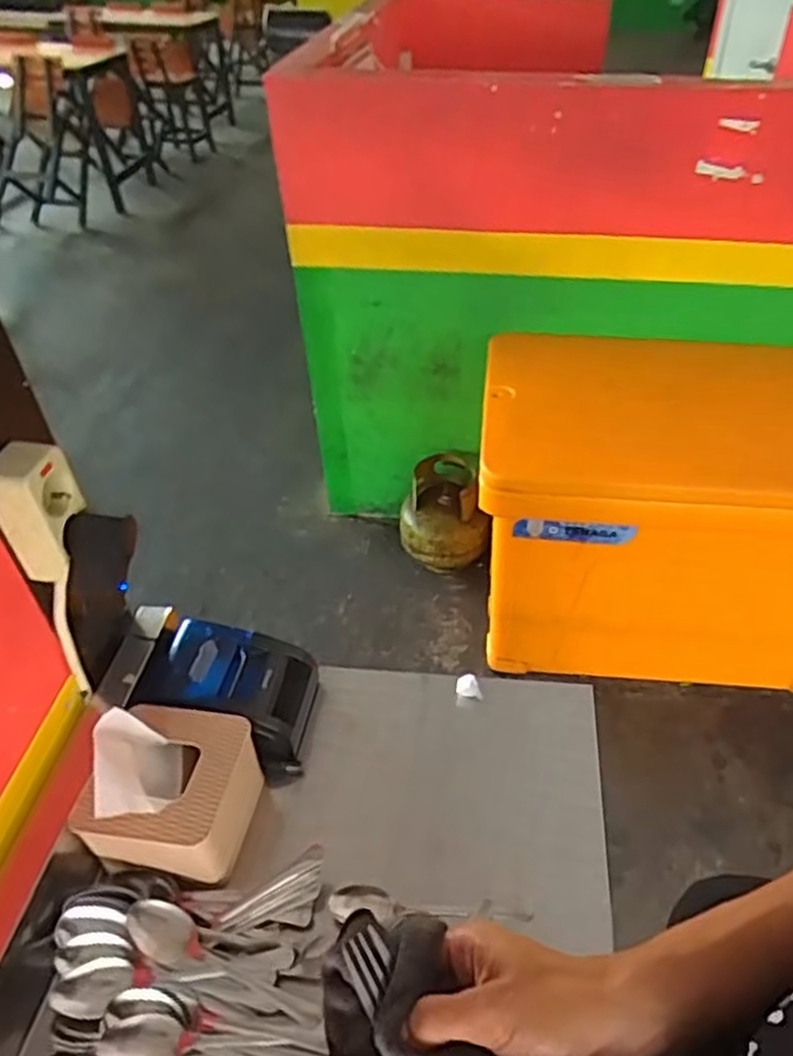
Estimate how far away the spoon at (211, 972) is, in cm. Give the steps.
Opposite edges: (129, 910), (309, 1033)
True span parallel to the image plane: about 18.0 cm
Span in pixels = sqrt((309 - 129)^2 + (1033 - 910)^2) = 218 px
Focal length: about 710 px
Depth = focal length * true span / span in pixels = 710 * 18.0 / 218 = 58.6 cm
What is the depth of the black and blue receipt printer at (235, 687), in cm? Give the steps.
Opposite edges: (150, 654), (310, 728)
True span parallel to the image plane: about 18.8 cm
Span in pixels = sqrt((310 - 150)^2 + (728 - 654)^2) = 176 px
Depth = focal length * true span / span in pixels = 710 * 18.8 / 176 = 75.8 cm
